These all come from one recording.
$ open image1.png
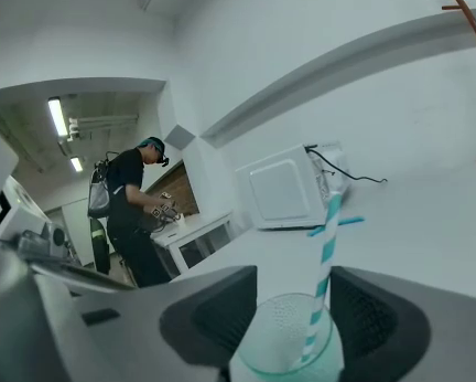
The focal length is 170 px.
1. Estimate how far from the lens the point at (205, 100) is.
142.7 centimeters.
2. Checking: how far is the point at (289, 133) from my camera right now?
108.4 centimeters.
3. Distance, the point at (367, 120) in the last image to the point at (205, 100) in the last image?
132.1 centimeters.
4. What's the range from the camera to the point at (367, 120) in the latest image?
68.4 centimeters.
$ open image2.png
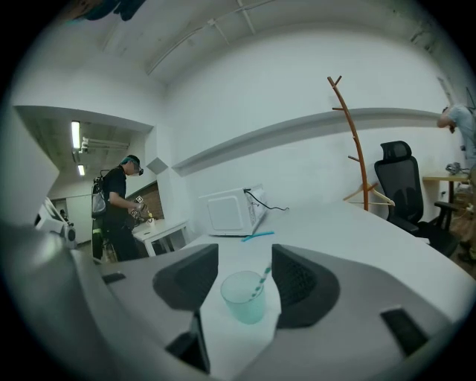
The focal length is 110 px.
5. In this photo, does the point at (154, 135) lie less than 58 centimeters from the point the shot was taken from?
No.
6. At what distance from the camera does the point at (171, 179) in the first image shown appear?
281.1 centimeters.
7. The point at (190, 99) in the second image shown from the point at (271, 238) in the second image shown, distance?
183.3 centimeters.
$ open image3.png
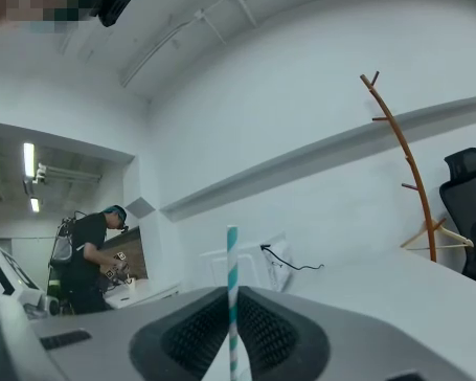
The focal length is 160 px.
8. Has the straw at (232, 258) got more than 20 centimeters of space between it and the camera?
No.
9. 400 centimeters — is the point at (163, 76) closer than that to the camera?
Yes.
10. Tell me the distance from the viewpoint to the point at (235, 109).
126.6 centimeters.
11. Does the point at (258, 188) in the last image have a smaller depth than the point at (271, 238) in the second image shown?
No.
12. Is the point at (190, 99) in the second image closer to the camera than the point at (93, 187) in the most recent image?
Yes.
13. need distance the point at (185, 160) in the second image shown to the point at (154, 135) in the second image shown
64.8 centimeters.
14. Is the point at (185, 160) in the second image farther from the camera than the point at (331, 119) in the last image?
Yes.
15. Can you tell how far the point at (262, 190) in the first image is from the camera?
55.5 centimeters.
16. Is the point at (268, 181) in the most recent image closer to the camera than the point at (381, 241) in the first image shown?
No.
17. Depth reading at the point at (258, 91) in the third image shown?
119.2 centimeters.
